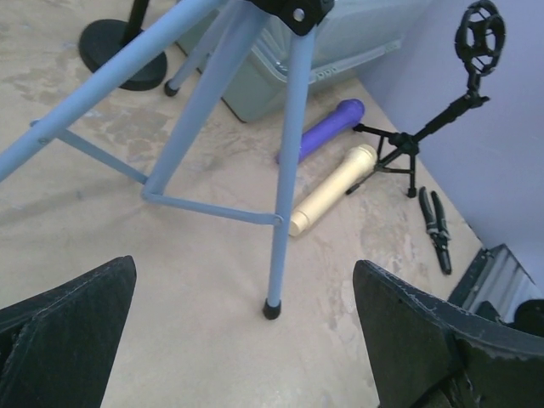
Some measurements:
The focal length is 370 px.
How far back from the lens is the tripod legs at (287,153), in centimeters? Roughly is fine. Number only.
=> 26
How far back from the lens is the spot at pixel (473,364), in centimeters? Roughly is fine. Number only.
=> 7
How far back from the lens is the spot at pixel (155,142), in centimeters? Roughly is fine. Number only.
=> 44
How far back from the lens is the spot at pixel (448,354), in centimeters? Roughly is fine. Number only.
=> 8
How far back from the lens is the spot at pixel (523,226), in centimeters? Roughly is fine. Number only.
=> 74
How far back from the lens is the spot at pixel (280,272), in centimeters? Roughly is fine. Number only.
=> 35
